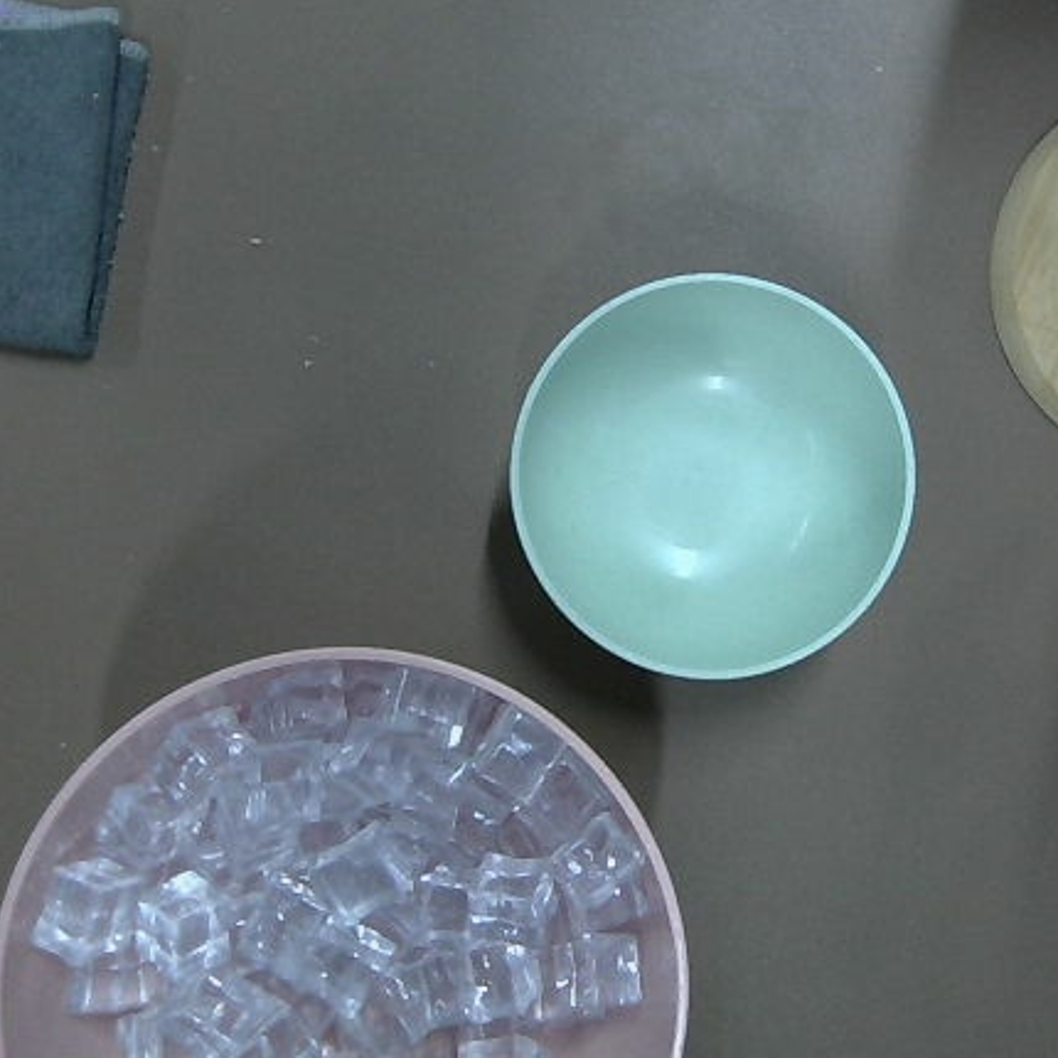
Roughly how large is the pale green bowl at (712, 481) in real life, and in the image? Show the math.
Real size ≈ 13.4 cm
Edge pixels: (570, 617), (856, 332)
Apparent size = √((856 − 570)² + (617 − 332)²) = 404 px
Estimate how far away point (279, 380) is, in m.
0.425
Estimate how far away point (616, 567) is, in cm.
41.0
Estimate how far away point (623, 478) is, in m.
0.418
